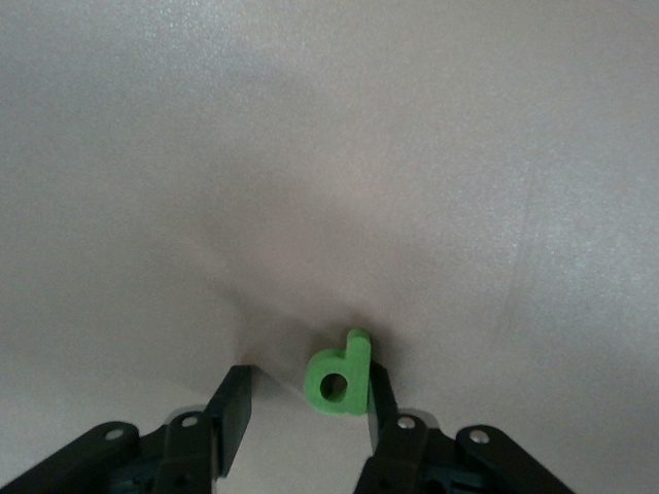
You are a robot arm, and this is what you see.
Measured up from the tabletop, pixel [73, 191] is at 0 millimeters.
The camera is 142 millimeters above the tabletop.
